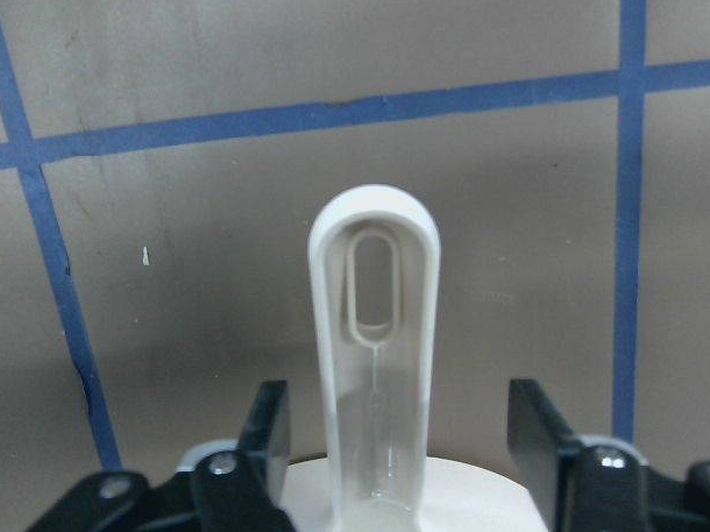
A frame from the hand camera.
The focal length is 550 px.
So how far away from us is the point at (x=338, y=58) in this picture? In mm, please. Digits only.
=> 207
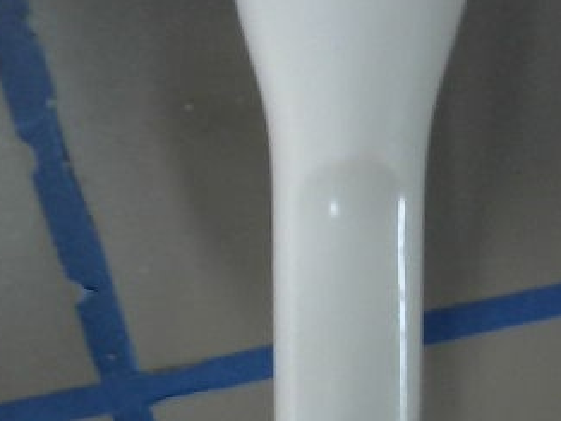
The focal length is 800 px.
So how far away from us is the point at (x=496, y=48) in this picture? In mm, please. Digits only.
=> 171
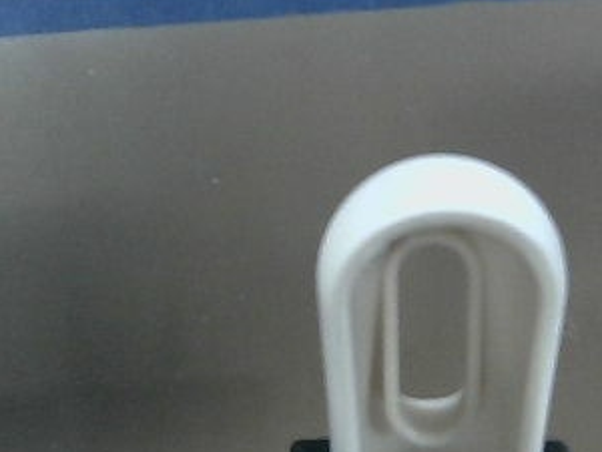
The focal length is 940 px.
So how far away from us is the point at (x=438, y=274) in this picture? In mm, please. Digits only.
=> 222
